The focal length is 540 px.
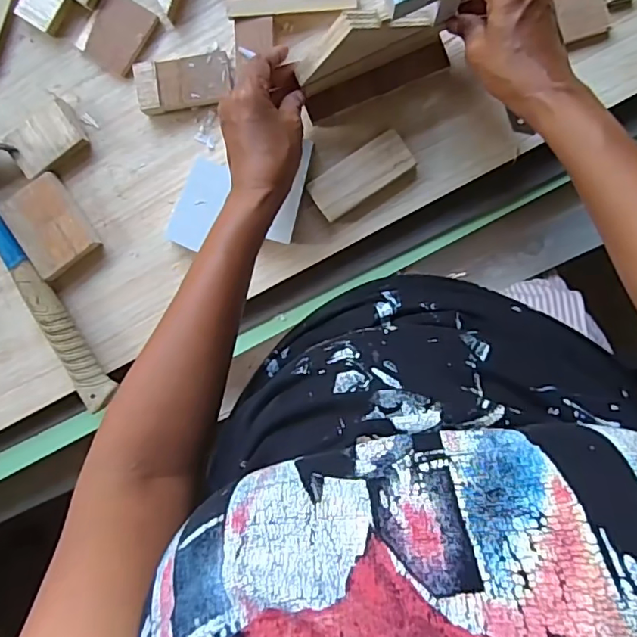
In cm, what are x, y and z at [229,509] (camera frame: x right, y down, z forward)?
(-3.3, 6.8, 20.5)

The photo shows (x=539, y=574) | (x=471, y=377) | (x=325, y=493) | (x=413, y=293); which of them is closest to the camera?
(x=539, y=574)

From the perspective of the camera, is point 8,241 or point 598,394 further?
point 8,241

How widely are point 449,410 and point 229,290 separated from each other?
167mm

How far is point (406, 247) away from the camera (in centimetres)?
50.0

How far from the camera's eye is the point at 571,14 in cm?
42.9

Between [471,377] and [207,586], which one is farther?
[471,377]

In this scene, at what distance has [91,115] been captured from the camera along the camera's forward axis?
47.9 centimetres

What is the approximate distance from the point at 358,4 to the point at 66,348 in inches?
15.96

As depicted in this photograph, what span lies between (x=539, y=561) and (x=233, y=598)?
95 millimetres

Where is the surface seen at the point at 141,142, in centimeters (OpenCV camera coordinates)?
(-16.6, -16.7, 48.1)

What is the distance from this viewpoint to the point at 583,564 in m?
0.175

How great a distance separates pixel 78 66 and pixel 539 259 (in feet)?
1.564

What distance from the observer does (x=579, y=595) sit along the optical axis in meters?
0.171

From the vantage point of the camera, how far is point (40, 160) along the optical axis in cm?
47.1

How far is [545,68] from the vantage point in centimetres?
34.8

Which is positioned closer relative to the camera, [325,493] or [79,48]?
[325,493]

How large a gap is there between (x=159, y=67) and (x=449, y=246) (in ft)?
1.032

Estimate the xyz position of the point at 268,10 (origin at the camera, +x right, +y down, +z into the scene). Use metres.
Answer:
(-0.044, -0.269, 0.438)

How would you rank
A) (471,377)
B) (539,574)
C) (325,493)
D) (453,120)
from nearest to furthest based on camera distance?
(539,574) → (325,493) → (471,377) → (453,120)

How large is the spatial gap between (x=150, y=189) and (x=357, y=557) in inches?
15.65

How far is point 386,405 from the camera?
0.277 metres

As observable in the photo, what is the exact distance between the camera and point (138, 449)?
1.030 feet
